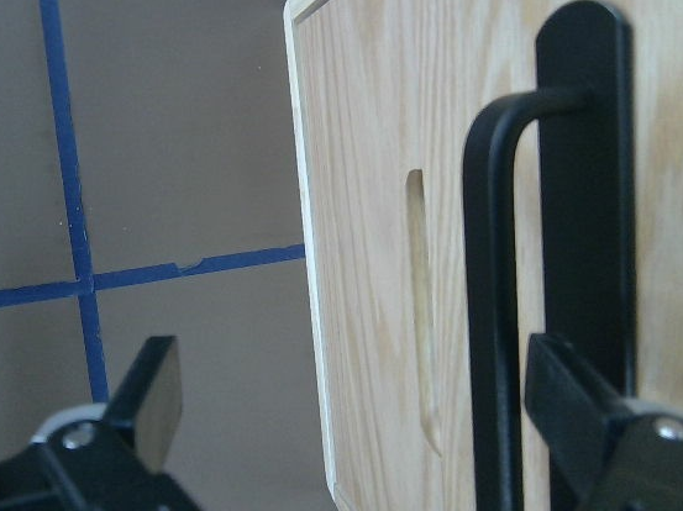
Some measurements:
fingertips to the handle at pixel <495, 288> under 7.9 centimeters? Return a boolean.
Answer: true
